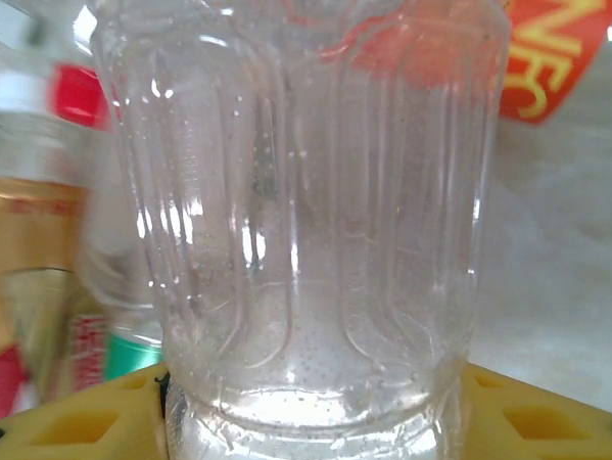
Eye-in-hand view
point (85, 151)–point (546, 194) distance (inches): 7
range to point (85, 151) (inches): 7
camera-to-point (546, 194) distance (inches): 6
point (495, 208) observed depth (inches): 6
point-to-point distance point (495, 208)–point (22, 303) (inches): 7
depth at point (37, 195) (inches): 6
point (22, 303) depth (from camera) (inches): 6
